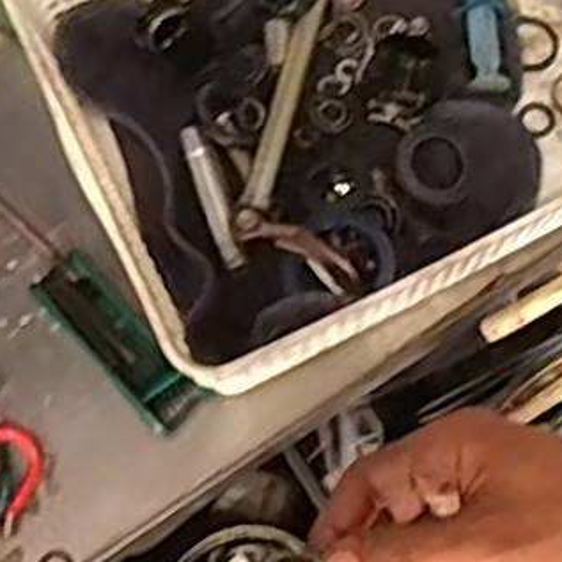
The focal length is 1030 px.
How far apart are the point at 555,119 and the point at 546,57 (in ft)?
0.135

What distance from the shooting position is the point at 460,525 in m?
0.367

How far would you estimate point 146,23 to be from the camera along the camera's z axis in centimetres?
55.1

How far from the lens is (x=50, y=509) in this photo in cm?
53.5

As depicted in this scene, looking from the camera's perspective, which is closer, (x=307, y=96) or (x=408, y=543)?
(x=408, y=543)

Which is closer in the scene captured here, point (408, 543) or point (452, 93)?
point (408, 543)

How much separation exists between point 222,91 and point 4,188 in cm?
13.9

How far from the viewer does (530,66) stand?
0.576m

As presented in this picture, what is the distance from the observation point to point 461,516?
0.368 meters

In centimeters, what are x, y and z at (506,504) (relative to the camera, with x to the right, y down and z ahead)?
(8.0, 7.9, 36.7)

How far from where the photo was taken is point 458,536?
0.365 m

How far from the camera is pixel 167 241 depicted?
544 mm

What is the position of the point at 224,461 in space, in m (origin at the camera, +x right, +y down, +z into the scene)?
(-0.028, 0.090, 0.532)

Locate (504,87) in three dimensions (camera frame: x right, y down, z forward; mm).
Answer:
(124, -107, 556)

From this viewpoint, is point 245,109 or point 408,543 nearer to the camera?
point 408,543

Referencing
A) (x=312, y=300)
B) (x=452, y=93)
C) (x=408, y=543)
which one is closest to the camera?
(x=408, y=543)

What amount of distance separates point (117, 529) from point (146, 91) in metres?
0.226

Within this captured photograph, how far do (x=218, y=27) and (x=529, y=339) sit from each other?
0.359m

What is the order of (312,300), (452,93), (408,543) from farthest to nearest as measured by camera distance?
1. (452,93)
2. (312,300)
3. (408,543)

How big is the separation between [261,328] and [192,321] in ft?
0.114

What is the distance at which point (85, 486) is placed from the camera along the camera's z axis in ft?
1.765

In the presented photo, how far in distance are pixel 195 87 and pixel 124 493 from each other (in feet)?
0.713

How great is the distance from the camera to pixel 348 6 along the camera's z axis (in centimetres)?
58.7
